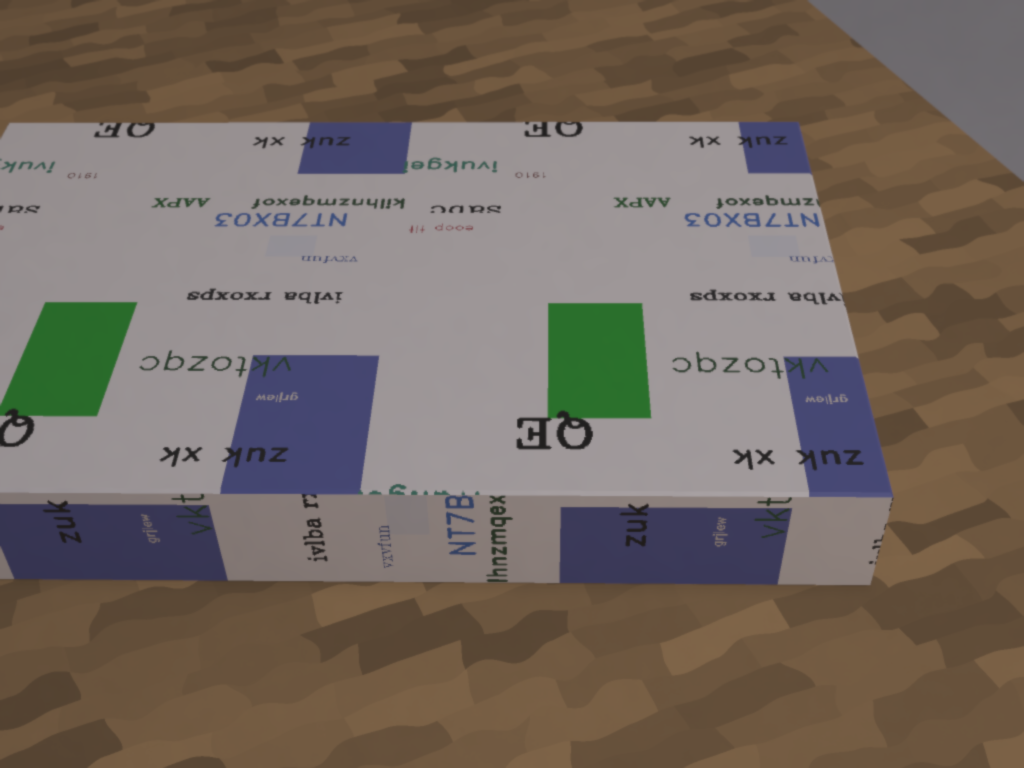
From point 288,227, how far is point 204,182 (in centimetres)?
3.6

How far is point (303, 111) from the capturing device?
48.4cm

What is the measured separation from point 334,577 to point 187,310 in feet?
0.273

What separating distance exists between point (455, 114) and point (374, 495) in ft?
0.710

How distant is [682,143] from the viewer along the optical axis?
405 millimetres

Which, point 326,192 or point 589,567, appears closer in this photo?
point 589,567

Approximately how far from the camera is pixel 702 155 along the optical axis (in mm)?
400

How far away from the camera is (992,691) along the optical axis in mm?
300

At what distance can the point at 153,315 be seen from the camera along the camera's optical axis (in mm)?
349

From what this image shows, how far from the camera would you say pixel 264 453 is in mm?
312

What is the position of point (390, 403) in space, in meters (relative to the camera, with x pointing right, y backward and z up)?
(-0.029, -0.323, -0.005)

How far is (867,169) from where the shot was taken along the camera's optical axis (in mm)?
451

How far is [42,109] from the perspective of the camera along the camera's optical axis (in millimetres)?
488

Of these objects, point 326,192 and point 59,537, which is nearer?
point 59,537

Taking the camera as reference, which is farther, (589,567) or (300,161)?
(300,161)

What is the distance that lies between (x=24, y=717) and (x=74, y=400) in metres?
0.076

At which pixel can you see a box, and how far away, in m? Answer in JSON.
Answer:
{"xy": [428, 356], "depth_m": 0.336}

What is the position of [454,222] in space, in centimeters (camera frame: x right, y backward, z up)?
(-1.6, -37.7, 4.6)
